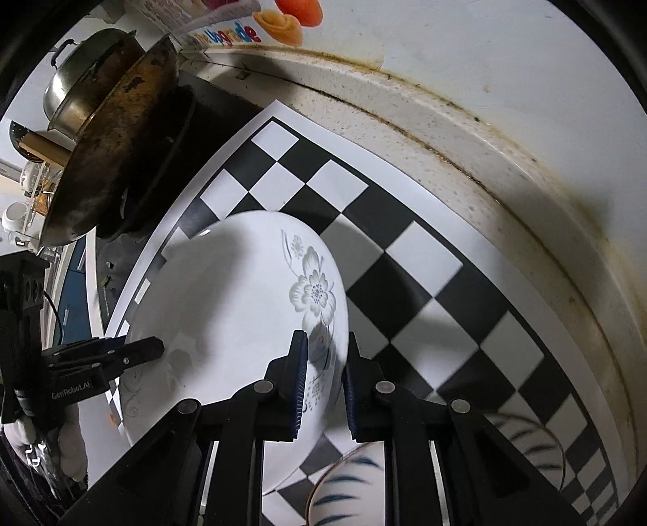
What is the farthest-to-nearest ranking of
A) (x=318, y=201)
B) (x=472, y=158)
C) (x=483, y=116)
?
(x=318, y=201)
(x=472, y=158)
(x=483, y=116)

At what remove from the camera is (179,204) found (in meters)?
0.228

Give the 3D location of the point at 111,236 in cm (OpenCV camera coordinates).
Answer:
(-24.5, -4.2, 21.2)

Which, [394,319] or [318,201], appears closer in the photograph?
[394,319]

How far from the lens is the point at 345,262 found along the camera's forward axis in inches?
6.47

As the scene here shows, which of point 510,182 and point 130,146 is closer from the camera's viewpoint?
point 510,182

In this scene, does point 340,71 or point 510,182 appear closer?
point 510,182

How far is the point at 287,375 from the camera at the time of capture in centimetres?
8.3

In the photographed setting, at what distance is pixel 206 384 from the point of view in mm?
155

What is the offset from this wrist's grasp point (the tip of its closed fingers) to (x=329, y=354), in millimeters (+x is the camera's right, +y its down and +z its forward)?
(3, 3, -12)

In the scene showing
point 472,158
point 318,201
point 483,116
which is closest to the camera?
point 483,116

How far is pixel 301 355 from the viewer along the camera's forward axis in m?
0.097

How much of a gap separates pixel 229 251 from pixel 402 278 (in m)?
0.116

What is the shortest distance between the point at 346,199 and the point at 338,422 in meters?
0.154

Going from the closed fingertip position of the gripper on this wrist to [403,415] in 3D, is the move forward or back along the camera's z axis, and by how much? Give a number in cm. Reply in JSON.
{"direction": "back", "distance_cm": 6.8}

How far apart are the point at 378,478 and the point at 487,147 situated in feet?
0.746

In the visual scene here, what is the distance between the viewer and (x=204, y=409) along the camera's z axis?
67 mm

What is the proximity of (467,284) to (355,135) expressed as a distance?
0.147 m

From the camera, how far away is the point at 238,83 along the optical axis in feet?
0.879

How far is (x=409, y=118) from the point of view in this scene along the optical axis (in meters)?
0.151

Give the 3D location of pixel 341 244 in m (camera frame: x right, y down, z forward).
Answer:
(0.014, -0.019, 0.167)

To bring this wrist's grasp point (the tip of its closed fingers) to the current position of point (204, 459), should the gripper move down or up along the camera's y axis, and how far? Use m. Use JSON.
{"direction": "down", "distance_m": 0.021}

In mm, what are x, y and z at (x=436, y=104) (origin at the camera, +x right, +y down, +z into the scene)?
(76, -110, 123)

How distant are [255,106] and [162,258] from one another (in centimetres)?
19.8

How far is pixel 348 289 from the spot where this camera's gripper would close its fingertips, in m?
0.043

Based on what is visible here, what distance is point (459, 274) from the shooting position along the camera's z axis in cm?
13.9

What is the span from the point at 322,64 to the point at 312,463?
0.328 m
